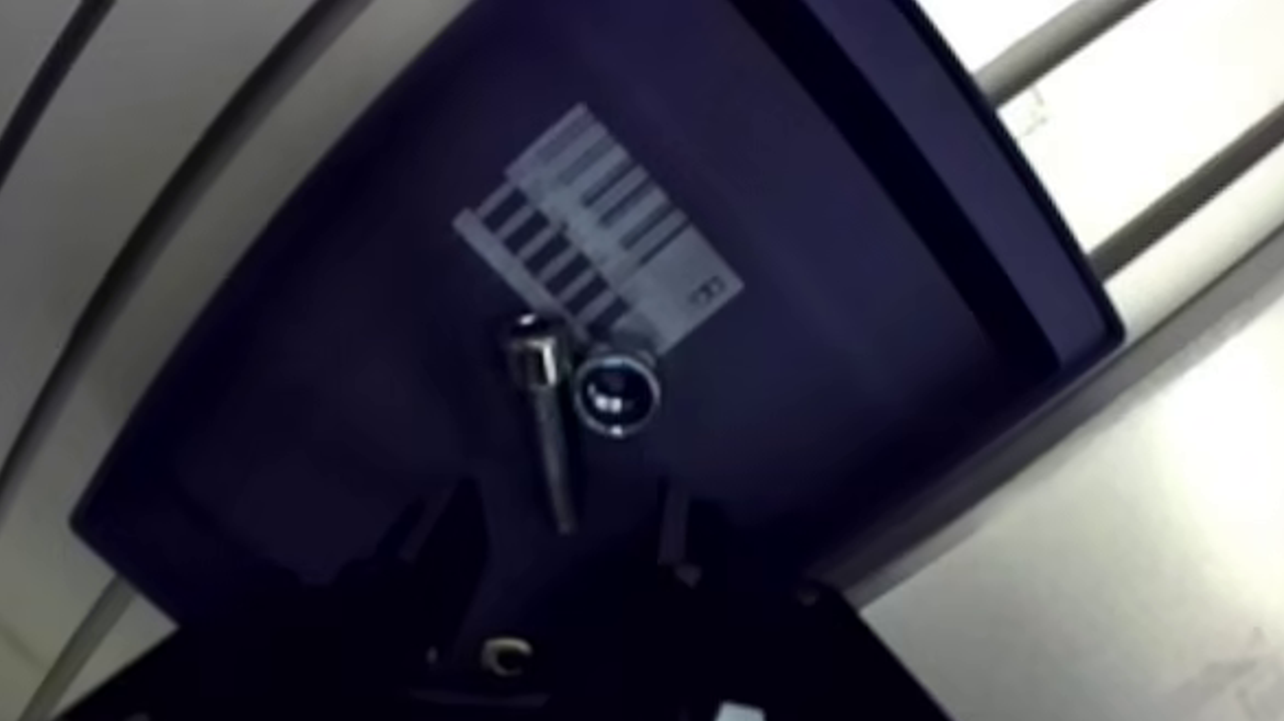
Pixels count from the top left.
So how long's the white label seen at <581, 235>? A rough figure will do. 0.05 meters.
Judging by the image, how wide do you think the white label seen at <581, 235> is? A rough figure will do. 0.04 meters.
